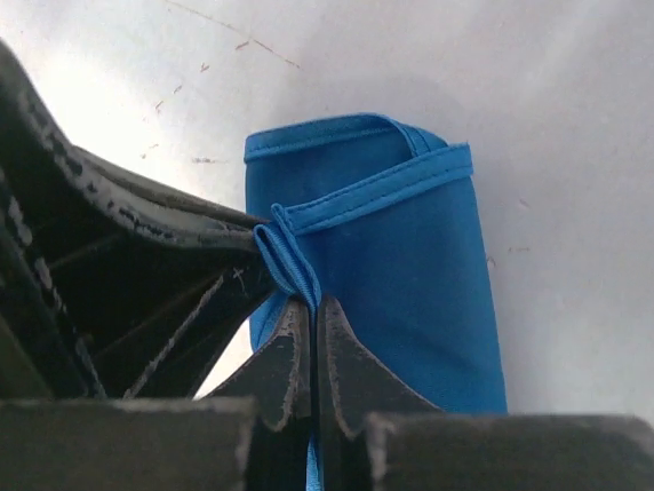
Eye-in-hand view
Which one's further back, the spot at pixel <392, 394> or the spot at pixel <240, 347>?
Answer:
spot at pixel <240, 347>
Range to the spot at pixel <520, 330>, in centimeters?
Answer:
15.0
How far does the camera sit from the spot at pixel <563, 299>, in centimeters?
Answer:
14.5
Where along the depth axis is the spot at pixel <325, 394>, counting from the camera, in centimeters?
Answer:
7.9
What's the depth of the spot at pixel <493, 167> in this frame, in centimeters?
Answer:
15.4
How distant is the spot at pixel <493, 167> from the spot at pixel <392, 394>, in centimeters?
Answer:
9.8
